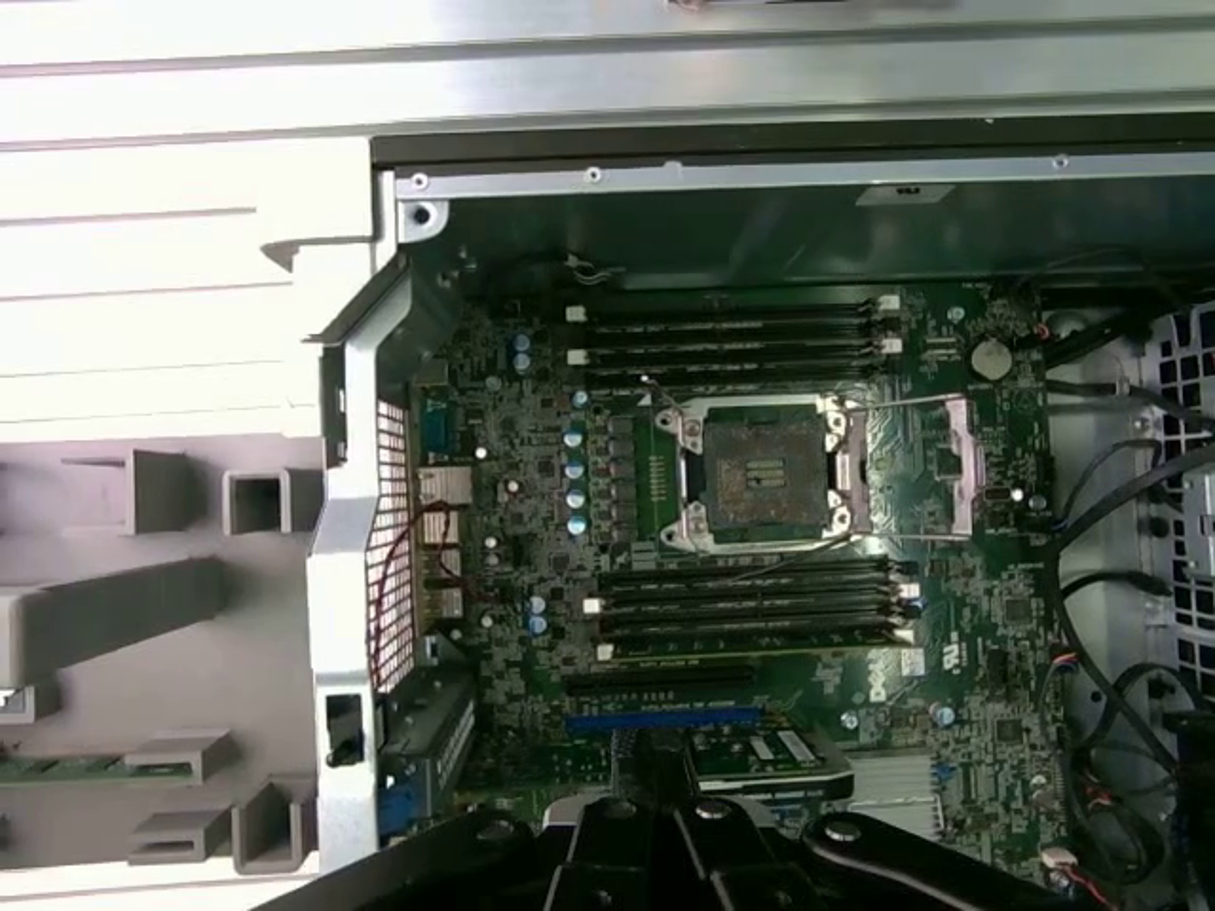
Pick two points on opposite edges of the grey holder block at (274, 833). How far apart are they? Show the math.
True span ≈ 4.2 cm
Edges: (274, 779), (274, 872)
Span in pixels = 872 - 779 = 93 px
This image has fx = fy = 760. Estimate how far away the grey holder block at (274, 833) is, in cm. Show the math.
Distance from the camera = focal length · true span / span in pixels = 760 · 4.2 / 93 = 34.3 cm
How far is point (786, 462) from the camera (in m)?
0.362
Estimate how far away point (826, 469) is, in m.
0.362
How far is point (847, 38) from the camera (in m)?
0.389
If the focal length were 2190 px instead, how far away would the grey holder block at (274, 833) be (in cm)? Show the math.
Distance from the camera = focal length · true span / span in pixels = 2190 · 4.2 / 93 = 98.9 cm
